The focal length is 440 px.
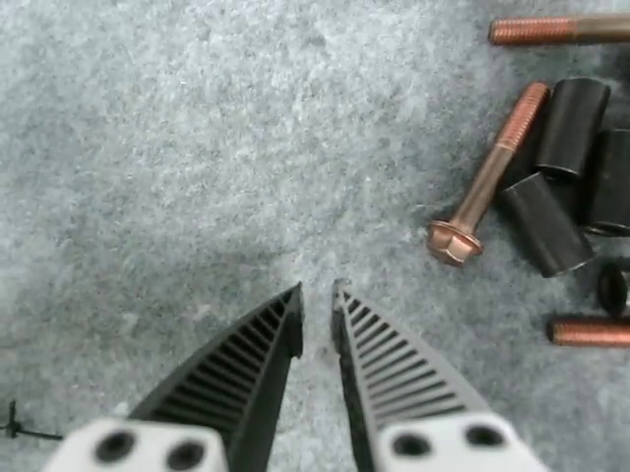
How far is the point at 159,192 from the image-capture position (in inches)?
6.97

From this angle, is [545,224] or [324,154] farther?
[324,154]

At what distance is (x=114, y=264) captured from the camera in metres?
0.17

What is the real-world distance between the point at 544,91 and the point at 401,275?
85 mm

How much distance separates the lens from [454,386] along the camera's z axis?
89mm

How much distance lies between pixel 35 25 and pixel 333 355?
19.0 cm

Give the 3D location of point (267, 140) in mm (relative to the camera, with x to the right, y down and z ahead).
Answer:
(-18, -39, 176)

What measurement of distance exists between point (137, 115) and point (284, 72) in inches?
2.48

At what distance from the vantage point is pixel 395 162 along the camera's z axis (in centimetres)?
17.0

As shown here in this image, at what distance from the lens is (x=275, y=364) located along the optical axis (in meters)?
0.11

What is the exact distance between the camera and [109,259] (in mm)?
175

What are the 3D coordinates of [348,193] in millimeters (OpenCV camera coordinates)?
(13, -17, 170)

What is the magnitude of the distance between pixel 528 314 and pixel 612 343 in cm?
2.7

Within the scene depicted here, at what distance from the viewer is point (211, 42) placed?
0.604ft

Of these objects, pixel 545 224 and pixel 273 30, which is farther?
pixel 273 30

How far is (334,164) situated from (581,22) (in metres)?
0.10

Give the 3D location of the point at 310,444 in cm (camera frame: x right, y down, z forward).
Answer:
(-0.1, 7.4, 15.9)

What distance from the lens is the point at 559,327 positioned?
152 mm

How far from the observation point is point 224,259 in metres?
0.17

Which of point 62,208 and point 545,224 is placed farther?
point 62,208

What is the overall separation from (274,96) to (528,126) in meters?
0.10
